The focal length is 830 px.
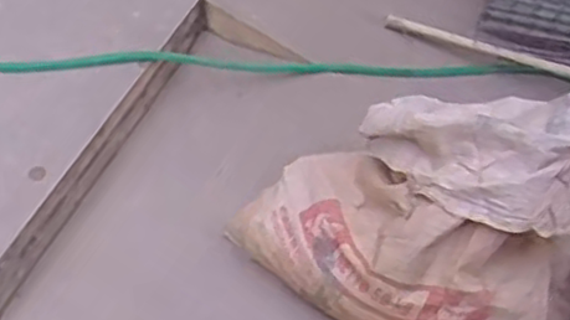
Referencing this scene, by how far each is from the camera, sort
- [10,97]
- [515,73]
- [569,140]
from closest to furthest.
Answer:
[569,140] < [10,97] < [515,73]

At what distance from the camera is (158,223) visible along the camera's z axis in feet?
4.63

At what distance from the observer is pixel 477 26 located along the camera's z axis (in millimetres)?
1728

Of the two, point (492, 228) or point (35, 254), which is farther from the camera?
point (35, 254)

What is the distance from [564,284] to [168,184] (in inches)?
29.72

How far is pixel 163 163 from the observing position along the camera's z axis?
1.49 metres

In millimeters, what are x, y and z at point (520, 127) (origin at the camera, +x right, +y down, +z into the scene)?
(321, -45, 1144)

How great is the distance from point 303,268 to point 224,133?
1.193 feet

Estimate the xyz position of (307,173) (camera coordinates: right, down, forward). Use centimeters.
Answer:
(3.6, 2.1, 133.7)

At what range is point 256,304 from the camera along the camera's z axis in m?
1.31

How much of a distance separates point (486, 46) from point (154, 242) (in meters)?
0.82

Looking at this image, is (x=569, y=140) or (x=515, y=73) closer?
(x=569, y=140)

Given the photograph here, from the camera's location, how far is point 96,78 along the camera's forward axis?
1514 millimetres

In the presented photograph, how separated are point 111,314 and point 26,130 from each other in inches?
16.44

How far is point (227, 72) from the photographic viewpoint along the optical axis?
158.0 cm

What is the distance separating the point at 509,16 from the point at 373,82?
1.146 ft

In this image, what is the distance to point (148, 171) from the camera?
147.4cm

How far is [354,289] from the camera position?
1.21 meters

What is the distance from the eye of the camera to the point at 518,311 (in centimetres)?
117.4

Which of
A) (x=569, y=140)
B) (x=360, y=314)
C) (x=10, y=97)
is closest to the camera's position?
(x=569, y=140)

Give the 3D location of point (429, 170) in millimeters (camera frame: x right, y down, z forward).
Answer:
(203, 15, 1179)

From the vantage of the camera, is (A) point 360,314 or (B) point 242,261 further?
(B) point 242,261

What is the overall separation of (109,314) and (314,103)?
54.3cm
